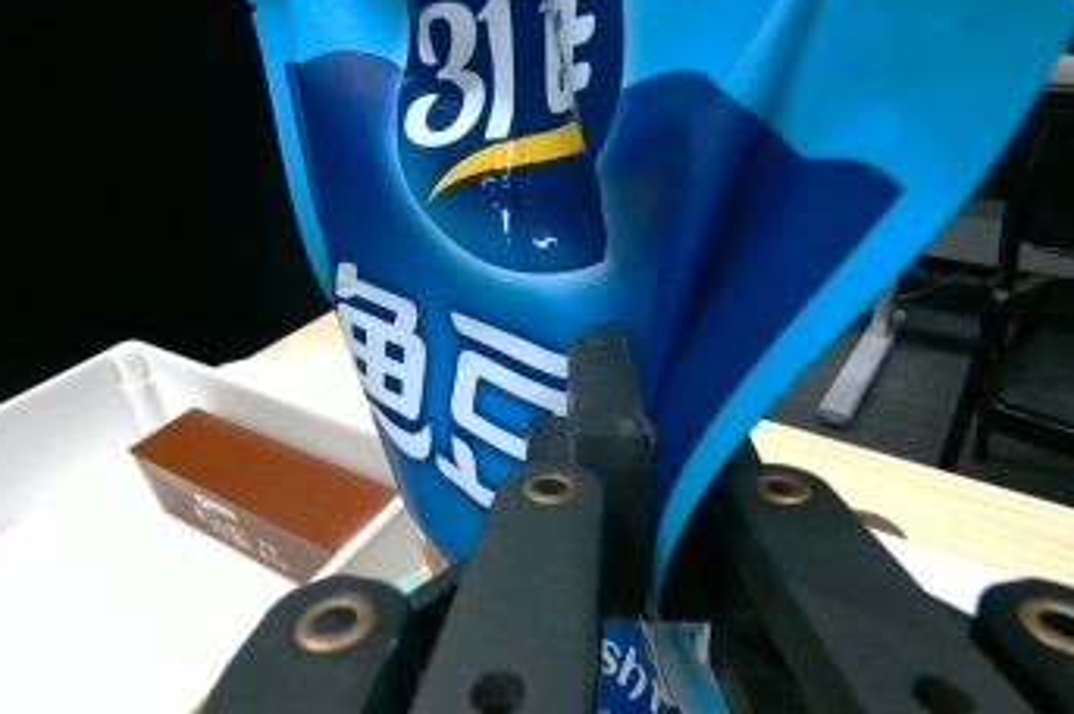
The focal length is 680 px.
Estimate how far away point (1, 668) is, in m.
0.353
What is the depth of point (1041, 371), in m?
0.853
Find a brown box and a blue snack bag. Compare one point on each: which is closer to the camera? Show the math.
Brown box: at (255, 490), depth ~ 37.6 cm
Blue snack bag: at (649, 145), depth ~ 8.4 cm
Depths: 8.4 < 37.6
Closer to the camera: blue snack bag
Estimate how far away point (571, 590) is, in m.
0.057
